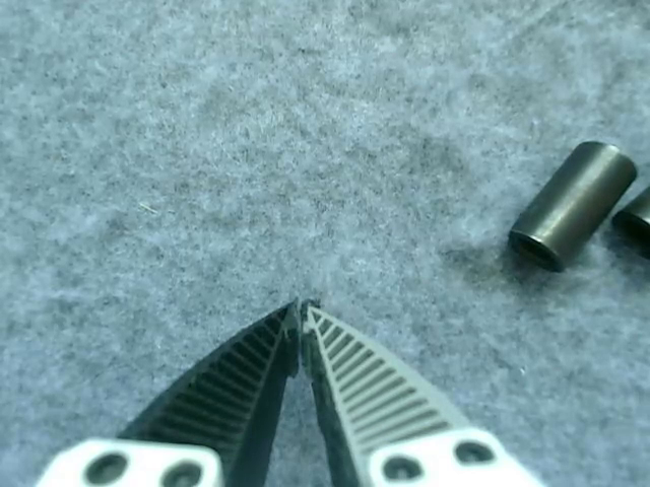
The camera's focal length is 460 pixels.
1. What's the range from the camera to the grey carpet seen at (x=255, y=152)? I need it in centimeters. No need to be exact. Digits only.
14
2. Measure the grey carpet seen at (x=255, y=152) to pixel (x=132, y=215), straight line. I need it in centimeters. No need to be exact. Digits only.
4
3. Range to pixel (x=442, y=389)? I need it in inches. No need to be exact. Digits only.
5
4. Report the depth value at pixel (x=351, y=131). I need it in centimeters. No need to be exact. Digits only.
14
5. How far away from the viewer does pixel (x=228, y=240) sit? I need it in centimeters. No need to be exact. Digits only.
14
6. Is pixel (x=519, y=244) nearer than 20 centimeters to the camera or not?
Yep
